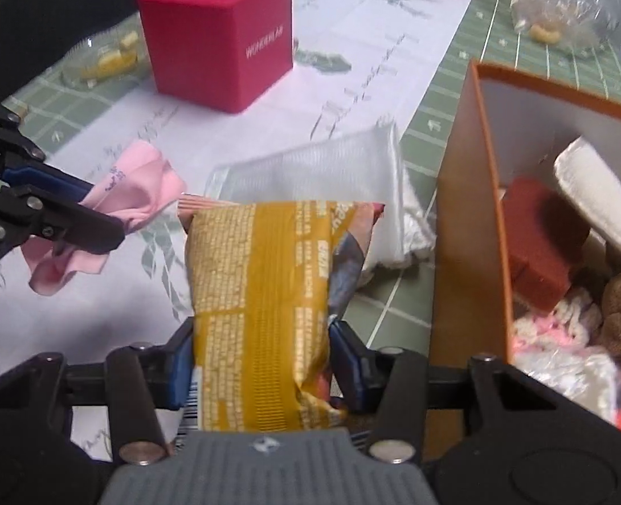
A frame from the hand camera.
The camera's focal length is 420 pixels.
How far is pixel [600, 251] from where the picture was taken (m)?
0.286 m
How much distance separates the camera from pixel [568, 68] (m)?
0.504 m
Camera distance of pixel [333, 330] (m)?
0.123 m
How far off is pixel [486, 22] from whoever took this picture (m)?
0.577 m
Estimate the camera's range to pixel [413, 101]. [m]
0.420 m
